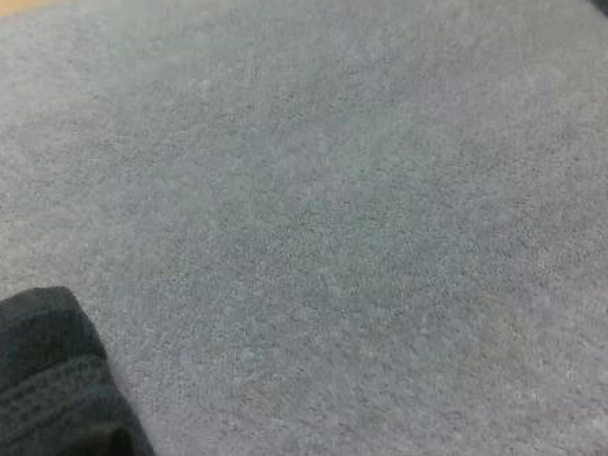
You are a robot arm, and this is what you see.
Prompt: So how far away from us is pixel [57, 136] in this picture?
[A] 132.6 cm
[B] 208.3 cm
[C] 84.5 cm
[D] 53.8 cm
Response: D

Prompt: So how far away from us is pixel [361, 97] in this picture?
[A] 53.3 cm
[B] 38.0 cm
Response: A

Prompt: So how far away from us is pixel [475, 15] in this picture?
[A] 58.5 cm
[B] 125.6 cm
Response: A

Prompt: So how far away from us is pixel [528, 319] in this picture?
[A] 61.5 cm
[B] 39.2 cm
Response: B

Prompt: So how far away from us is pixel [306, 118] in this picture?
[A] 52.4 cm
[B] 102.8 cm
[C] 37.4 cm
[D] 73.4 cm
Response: A

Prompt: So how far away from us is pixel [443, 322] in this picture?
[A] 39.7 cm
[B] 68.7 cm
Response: A

